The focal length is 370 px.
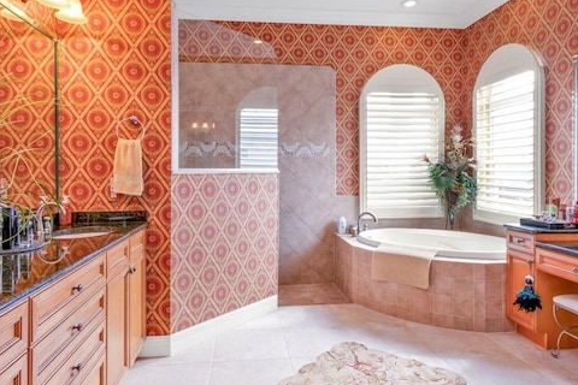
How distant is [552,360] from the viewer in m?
2.64

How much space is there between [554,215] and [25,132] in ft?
12.7

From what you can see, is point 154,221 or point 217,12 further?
point 217,12

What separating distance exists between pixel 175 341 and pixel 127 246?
94 cm

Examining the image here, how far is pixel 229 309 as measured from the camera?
3140 millimetres

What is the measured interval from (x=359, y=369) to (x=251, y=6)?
358 centimetres

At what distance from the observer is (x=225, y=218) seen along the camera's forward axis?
306 centimetres

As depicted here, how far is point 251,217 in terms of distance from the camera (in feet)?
10.7

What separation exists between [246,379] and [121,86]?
2105 millimetres

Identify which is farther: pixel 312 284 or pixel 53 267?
pixel 312 284

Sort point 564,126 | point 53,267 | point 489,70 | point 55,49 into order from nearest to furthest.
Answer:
point 53,267
point 55,49
point 564,126
point 489,70

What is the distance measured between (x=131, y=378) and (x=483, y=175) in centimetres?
375

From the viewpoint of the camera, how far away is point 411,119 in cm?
435

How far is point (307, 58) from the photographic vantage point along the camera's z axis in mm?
4177

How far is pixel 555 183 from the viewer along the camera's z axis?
3.26m

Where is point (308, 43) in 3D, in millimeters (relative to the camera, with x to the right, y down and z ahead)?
(224, -1688, 4169)

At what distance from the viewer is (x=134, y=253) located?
237cm

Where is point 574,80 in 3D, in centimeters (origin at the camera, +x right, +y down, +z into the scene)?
(228, -90, 300)

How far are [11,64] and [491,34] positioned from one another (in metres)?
4.28

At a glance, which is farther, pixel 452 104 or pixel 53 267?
pixel 452 104

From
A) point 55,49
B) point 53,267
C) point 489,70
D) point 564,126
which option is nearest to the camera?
point 53,267

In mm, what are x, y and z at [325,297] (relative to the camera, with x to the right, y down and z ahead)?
(369, 1061, 3858)

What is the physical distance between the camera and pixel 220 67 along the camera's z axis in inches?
156
